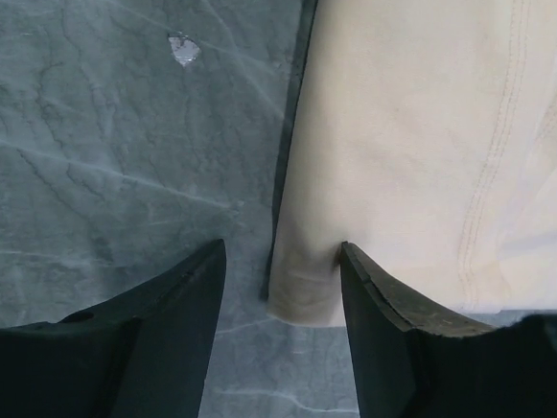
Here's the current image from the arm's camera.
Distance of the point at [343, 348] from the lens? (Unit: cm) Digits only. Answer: 20.0
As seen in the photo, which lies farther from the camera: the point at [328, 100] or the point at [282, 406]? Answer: point at [282, 406]
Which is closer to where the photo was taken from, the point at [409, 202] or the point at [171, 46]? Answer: point at [171, 46]
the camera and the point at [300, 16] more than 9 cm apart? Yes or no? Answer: yes
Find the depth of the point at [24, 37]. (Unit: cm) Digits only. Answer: 11.0
